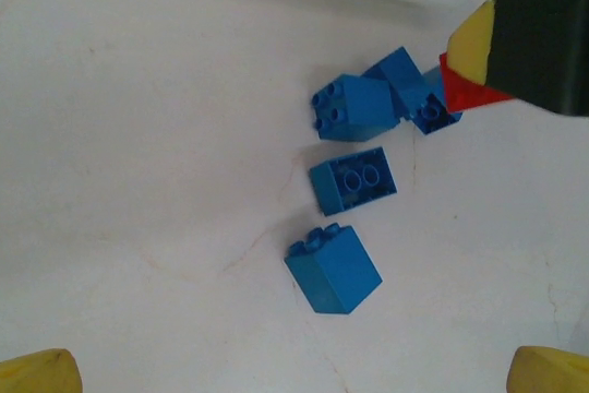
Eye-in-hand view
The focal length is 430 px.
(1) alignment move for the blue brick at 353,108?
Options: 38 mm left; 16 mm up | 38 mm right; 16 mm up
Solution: 38 mm right; 16 mm up
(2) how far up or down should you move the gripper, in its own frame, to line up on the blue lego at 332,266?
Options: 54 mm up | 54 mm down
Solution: 54 mm down
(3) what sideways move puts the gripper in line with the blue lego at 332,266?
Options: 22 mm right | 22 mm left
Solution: 22 mm right
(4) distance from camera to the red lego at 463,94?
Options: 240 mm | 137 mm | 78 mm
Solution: 240 mm
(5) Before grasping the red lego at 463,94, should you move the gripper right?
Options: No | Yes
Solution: Yes
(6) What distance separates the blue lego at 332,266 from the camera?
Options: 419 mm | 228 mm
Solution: 228 mm
